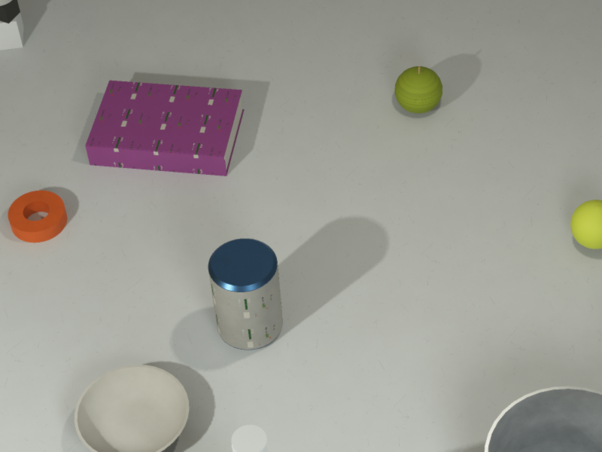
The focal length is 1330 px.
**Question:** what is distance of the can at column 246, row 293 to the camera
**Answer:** I'd say 1.39 metres.

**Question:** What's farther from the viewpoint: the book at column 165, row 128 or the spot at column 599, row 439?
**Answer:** the book at column 165, row 128

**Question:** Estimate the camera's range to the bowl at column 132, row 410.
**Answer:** Estimated at 1.42 metres.

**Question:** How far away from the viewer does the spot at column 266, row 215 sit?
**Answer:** 1.60 metres, roughly.

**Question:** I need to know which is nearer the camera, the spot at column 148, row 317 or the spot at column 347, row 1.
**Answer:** It's the spot at column 148, row 317.

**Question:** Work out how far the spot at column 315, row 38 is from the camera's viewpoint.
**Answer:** About 1.81 metres from the camera.

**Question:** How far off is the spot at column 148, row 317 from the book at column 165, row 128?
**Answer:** It's about 0.27 metres.

